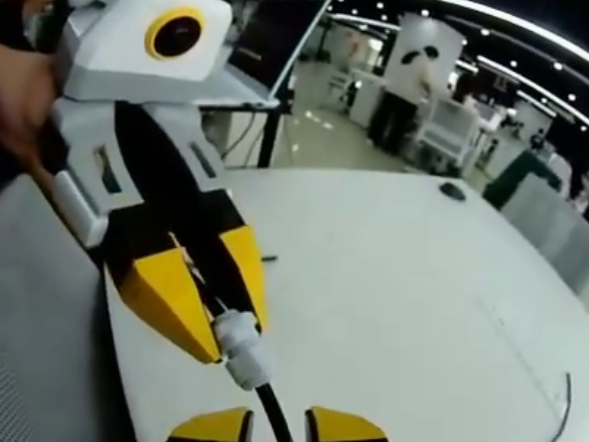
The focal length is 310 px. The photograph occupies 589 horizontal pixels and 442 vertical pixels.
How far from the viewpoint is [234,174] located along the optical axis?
61.5 cm

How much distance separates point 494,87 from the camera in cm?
276.4

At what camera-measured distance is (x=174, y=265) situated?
106 mm

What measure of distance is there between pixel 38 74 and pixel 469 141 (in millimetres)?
3052

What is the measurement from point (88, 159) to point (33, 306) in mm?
202

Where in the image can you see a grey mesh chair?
[3,381]

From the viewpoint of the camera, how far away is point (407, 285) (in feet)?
1.576

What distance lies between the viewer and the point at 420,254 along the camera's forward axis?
0.568 meters

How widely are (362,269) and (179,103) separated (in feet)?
1.303

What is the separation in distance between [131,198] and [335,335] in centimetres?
31.6

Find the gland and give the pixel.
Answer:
[241, 347]

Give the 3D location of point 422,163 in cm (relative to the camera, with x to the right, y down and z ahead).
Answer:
(145.8, -67.9, 331.1)

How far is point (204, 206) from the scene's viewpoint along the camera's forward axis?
0.429ft

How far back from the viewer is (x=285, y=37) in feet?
1.802

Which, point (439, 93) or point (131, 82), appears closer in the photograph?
point (131, 82)

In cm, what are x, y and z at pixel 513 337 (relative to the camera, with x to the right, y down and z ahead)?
(42.4, 20.1, 45.4)

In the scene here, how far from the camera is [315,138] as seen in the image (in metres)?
3.272

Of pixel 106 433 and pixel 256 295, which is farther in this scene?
pixel 106 433

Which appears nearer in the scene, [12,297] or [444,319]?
[12,297]
